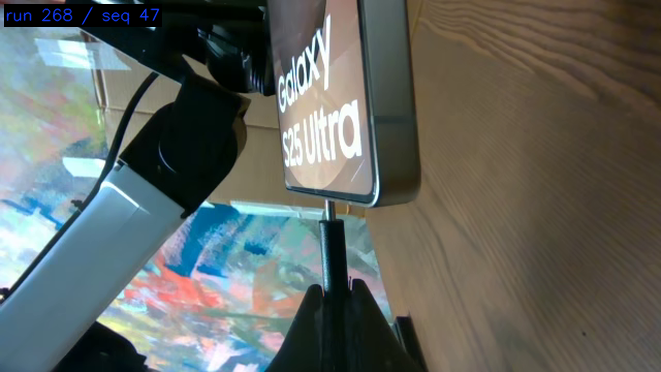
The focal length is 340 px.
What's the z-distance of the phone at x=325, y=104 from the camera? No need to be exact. The depth is 74 mm.
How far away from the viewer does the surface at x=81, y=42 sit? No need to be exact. It's about 629 mm away.
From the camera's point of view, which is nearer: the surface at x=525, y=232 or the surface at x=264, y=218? Looks like the surface at x=525, y=232.
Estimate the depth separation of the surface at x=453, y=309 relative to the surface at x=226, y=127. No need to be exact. By about 183 mm.
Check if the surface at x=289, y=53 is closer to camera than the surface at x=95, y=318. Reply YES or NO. YES
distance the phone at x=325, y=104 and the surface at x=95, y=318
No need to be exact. Straight line: 268 mm.
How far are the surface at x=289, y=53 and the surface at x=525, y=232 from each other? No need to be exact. Estimated: 284 mm.
